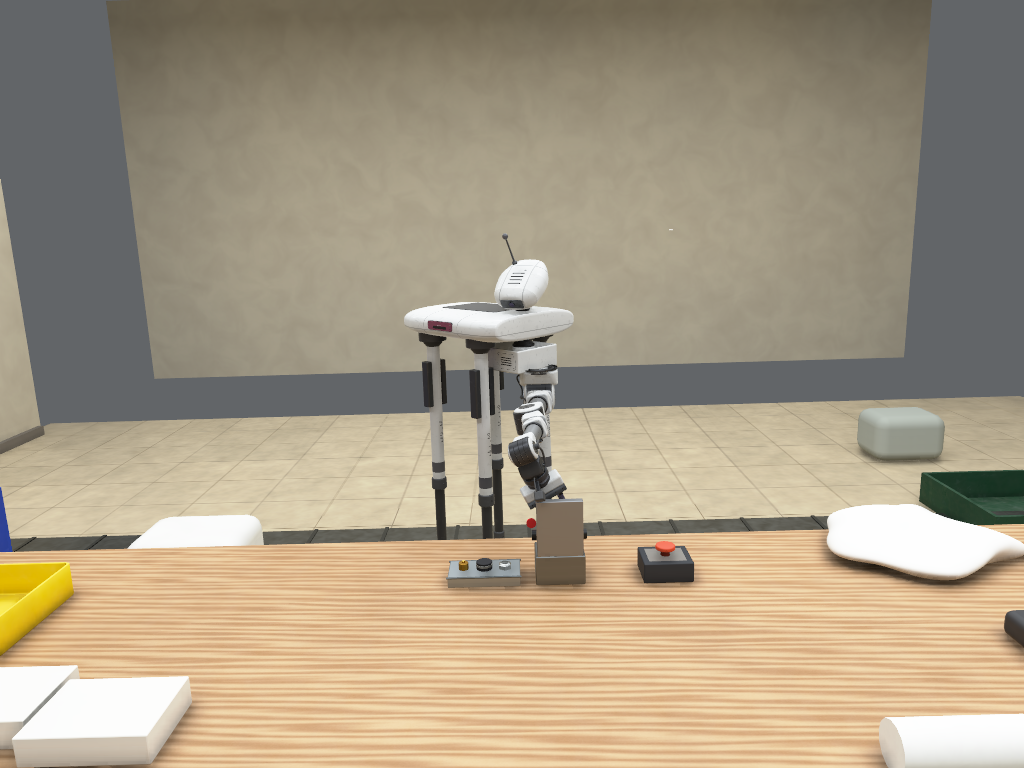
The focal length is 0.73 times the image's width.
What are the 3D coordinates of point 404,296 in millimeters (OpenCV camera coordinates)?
(-1265, -1030, 8891)

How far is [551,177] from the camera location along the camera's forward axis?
8616mm

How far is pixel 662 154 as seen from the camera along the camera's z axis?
8.57 m

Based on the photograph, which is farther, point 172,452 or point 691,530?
point 172,452

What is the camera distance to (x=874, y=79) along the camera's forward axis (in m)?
8.41

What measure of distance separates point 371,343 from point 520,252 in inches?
81.53

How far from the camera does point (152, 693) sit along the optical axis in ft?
4.76

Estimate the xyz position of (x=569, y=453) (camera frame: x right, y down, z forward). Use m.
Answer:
(0.430, 0.519, 5.647)

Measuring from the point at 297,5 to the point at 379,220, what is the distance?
2431 millimetres

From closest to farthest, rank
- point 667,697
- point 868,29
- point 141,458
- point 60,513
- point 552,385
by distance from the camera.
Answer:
point 667,697 → point 552,385 → point 60,513 → point 141,458 → point 868,29

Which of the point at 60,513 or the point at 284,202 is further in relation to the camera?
the point at 284,202

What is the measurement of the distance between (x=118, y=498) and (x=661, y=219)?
629.8 cm

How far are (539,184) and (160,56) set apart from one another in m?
4.41

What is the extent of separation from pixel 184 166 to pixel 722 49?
6172 mm

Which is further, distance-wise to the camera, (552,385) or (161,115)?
(161,115)

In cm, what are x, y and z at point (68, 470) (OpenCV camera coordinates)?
(-328.2, 64.0, 559.1)

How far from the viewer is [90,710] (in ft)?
4.61

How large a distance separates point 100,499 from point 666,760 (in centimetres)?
469.3

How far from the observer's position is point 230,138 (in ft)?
27.96

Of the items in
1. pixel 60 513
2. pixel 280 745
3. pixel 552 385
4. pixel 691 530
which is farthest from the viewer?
pixel 60 513

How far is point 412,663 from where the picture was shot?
163.2 cm

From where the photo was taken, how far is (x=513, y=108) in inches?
333.15

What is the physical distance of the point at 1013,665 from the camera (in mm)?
1561
